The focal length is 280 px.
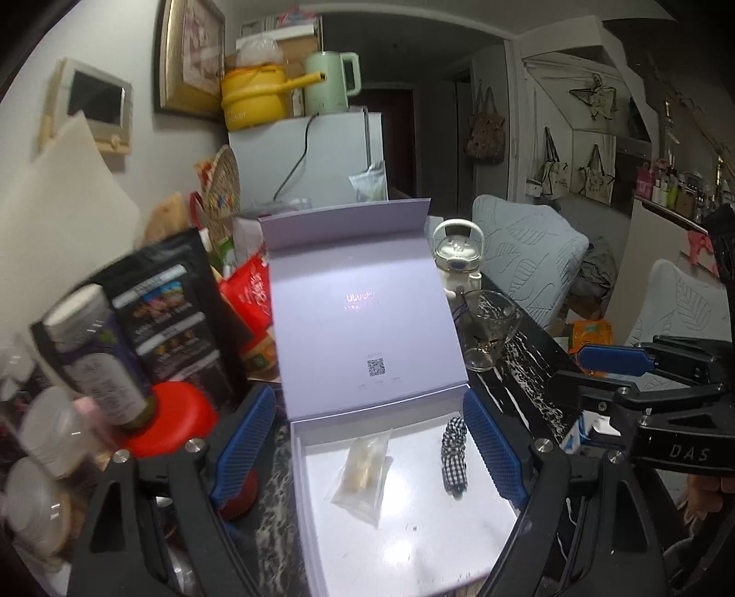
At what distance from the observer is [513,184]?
1598mm

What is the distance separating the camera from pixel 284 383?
30.8 centimetres

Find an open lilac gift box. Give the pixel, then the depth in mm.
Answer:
(464, 528), 217 mm

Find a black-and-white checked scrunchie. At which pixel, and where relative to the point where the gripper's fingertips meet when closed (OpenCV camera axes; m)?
(454, 450), offset (0.100, 0.124, 0.150)

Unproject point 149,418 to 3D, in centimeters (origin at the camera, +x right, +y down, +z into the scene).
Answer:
(-18.2, 9.1, 17.3)

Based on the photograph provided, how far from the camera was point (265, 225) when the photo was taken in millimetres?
325

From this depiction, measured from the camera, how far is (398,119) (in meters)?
3.06

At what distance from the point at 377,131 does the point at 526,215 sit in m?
0.54

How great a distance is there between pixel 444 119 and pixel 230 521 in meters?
3.53

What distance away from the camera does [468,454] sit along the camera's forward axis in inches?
11.71

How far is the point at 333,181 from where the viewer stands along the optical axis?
85.8 cm

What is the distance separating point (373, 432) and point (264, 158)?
2.777 feet

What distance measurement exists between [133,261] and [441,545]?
41.8cm

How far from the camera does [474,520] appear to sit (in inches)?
8.81

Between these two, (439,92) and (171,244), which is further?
(439,92)

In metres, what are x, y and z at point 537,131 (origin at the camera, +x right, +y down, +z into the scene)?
(1.182, -1.238, 1.384)

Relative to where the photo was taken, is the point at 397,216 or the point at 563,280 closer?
the point at 397,216

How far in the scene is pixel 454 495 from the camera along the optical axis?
0.834ft

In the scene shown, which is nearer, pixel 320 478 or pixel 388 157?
pixel 320 478
